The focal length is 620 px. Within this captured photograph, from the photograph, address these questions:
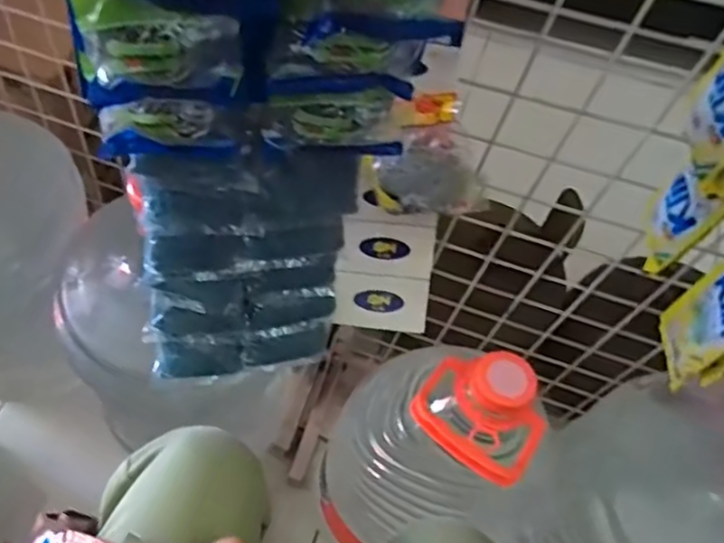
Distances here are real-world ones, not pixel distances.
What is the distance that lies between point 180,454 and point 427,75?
1.116ft

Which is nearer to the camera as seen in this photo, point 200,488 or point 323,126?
point 323,126

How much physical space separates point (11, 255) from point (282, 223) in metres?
0.408

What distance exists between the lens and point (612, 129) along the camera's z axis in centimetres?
51.2

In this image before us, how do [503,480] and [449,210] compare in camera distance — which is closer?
[503,480]

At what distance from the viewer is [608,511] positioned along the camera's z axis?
60.8cm

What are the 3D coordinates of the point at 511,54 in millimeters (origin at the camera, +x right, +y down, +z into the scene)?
(103, -156, 479)

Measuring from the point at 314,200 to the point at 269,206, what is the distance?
0.122 feet

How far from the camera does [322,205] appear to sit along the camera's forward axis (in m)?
0.492

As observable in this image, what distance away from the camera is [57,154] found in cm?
69.8

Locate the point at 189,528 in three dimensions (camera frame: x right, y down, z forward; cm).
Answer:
(-12.3, 18.3, 42.1)

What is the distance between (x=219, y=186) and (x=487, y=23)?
22.1cm

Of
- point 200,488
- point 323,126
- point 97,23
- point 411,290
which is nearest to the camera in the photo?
point 97,23

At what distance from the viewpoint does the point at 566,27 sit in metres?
0.459

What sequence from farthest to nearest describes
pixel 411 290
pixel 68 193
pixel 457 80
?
pixel 68 193 > pixel 411 290 > pixel 457 80

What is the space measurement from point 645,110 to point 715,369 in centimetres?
20.2

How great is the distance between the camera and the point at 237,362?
1.921 ft

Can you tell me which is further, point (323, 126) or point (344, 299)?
point (344, 299)

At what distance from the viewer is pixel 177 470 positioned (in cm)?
44.6

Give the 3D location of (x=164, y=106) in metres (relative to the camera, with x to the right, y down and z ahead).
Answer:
(-0.118, -0.098, 0.357)

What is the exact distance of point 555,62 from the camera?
0.482 metres

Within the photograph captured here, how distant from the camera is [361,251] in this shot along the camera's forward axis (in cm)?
64.9

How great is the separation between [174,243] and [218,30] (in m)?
0.208
